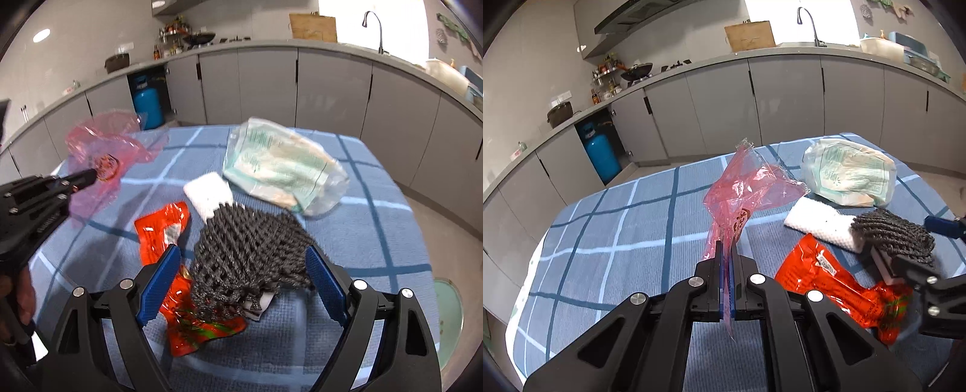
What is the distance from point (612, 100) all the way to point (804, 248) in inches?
69.85

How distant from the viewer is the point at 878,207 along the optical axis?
8.00 inches

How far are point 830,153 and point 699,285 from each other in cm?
24.0

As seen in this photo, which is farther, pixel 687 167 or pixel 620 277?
pixel 687 167

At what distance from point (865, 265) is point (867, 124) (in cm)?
113.5

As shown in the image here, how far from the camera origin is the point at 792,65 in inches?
31.35

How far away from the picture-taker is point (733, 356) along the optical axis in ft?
0.398

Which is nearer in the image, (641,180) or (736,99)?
(641,180)

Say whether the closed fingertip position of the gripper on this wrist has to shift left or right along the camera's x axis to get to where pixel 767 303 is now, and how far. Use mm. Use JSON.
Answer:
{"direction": "right", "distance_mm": 18}

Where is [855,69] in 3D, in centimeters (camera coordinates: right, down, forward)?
(74.7, -72.3, 65.0)

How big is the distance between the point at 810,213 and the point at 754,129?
105.1cm

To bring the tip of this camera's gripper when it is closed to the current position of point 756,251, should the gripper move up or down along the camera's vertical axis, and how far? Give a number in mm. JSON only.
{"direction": "down", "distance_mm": 27}

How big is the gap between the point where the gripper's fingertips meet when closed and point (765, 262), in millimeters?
87

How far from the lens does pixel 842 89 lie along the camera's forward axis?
770 mm

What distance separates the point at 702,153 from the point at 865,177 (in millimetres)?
1284

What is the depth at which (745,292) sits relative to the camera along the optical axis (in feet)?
0.237

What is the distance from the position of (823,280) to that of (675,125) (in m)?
1.392

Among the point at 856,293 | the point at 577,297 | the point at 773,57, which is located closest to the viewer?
the point at 856,293

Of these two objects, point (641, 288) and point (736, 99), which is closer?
point (641, 288)

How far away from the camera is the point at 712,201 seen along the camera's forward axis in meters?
0.131

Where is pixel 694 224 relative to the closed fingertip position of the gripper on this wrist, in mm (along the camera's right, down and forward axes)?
(-40, 4, 134)

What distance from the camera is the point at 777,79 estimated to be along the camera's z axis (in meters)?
0.878

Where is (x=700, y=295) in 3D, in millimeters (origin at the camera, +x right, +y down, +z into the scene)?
(-9, 42, 73)

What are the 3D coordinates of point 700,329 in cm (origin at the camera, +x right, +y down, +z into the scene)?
(-2.2, 12.9, 15.0)

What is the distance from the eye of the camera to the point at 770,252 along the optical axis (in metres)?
0.202

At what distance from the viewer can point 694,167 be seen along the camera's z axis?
395mm

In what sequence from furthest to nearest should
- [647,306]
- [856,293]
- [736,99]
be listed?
[736,99]
[856,293]
[647,306]
